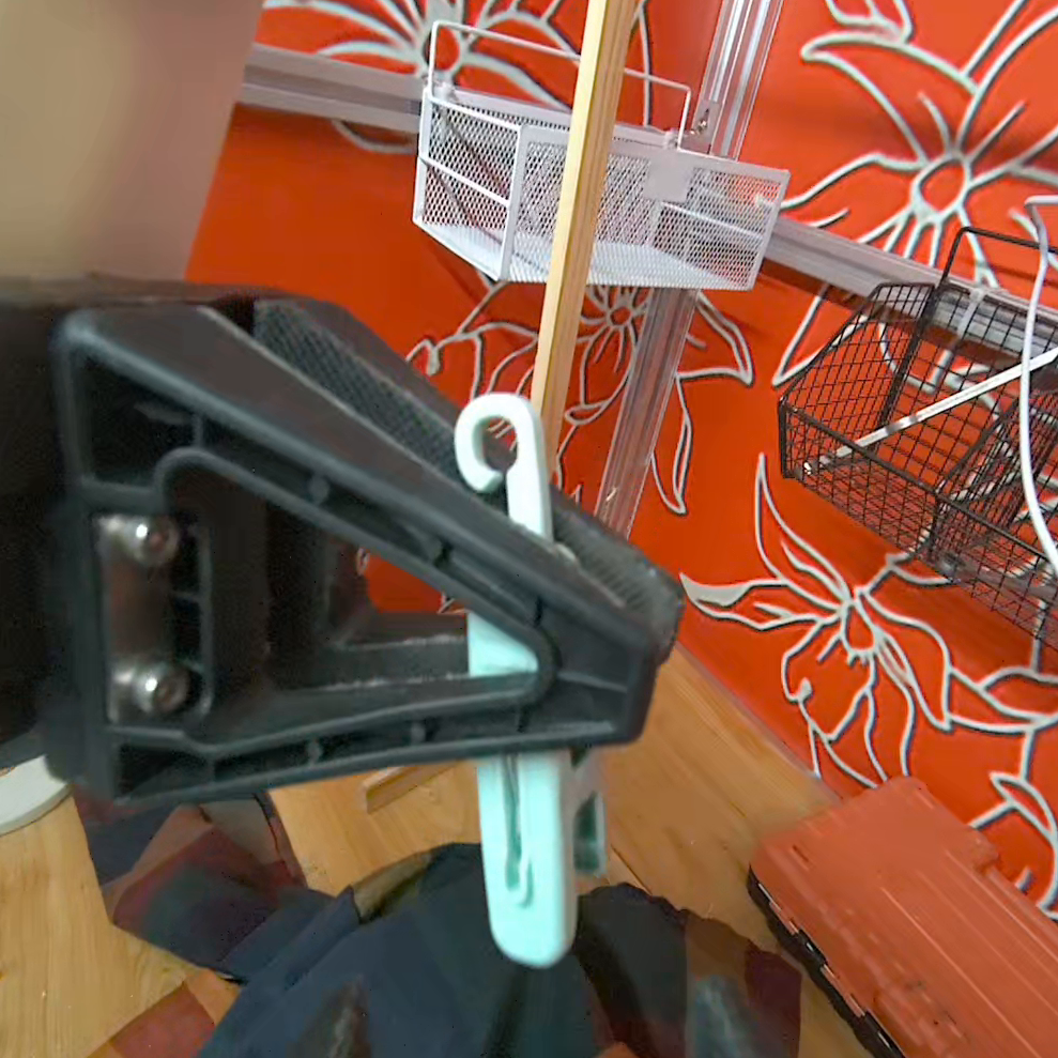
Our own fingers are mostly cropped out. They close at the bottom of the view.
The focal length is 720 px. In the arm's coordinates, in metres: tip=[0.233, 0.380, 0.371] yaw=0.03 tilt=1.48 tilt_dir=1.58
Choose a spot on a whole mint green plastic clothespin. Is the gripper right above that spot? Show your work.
Whole mint green plastic clothespin: at (531, 870)
Spot straight below the gripper: below the picture
Offset right in the picture ≈ -0.004 m
Offset up in the picture ≈ 0.015 m
Picture right, in the arm's axes = (cos(yaw), sin(yaw)) = (cos(0.03), sin(0.03)) = (1.000, 0.030)
Picture up, in the arm's axes = (-sin(yaw), cos(yaw)) = (-0.030, 1.000)
Move = offset right × picture right + offset up × picture up = -0.004 × (1.000, 0.030) + 0.015 × (-0.030, 1.000) = (-0.004, 0.015) m
Target = tip + move = (0.233, 0.380) + (-0.004, 0.015) = (0.229, 0.395) m
Distance to move = √((-0.004)² + 0.015²) = 0.016 m
Lined up (within 0.02 m)? 0.016 < 0.02, so yes
